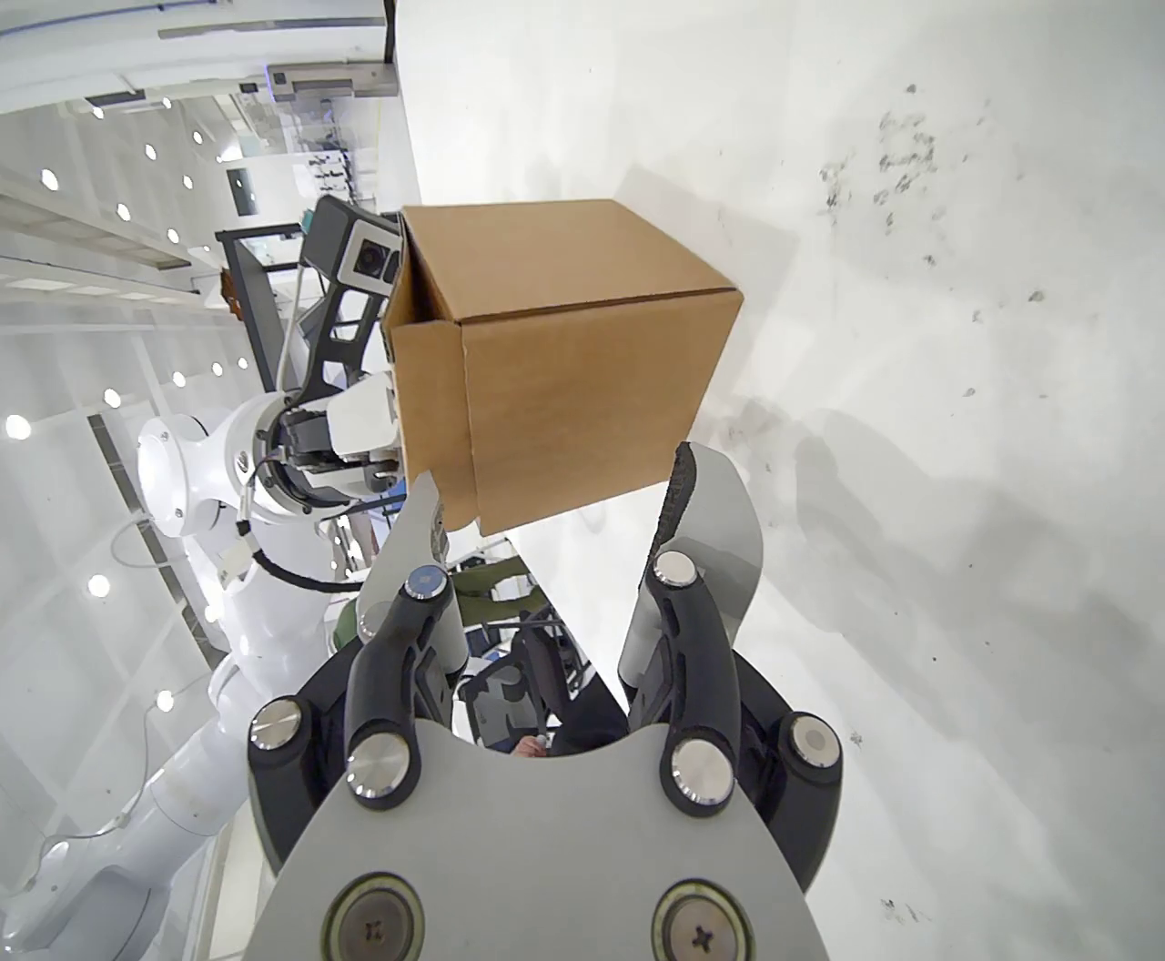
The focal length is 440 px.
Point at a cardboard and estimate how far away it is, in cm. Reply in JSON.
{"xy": [556, 341], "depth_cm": 10.5}
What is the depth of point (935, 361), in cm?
7.7
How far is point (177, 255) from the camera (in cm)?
419.4
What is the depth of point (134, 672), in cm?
350.2
